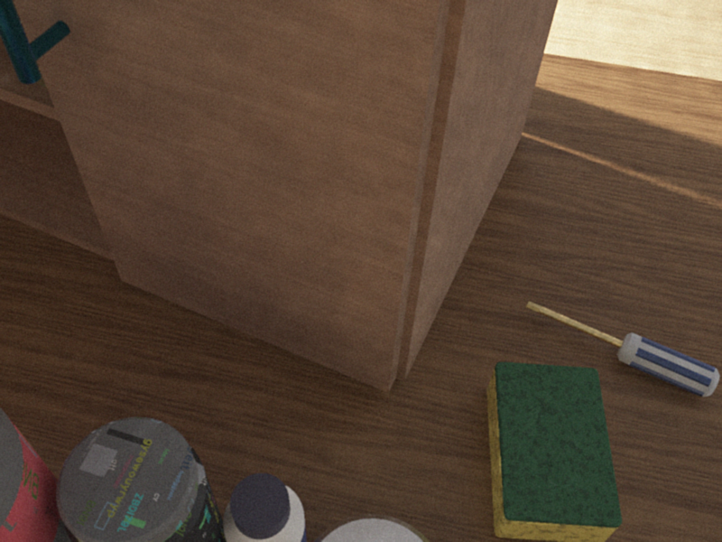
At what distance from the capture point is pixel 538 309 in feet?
1.75

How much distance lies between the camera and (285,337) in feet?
1.66

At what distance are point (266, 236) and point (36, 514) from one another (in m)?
0.19

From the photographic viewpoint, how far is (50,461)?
466 millimetres

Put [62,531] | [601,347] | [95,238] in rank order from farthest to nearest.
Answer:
[95,238] → [601,347] → [62,531]

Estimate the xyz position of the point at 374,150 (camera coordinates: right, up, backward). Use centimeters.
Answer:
(0.6, 5.6, -33.3)

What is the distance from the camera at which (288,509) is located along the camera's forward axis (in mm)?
365

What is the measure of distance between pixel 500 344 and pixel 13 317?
36.0 centimetres

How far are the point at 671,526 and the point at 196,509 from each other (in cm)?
30.1

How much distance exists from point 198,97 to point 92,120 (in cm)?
9.0

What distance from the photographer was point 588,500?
423 mm

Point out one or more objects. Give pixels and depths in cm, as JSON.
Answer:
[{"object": "jar", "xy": [137, 487], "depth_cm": 32.0}, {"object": "sponge", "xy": [550, 454], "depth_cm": 44.0}, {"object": "bottle", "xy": [263, 512], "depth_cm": 36.2}, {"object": "screwdriver", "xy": [651, 357], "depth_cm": 50.3}]

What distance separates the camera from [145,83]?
36.8cm

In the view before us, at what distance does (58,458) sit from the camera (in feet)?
1.53

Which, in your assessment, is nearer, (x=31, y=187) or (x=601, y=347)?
(x=601, y=347)

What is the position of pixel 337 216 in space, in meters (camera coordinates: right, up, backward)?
(-0.012, 0.029, -0.380)

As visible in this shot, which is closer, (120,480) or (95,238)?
(120,480)

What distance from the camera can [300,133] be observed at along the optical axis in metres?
0.35
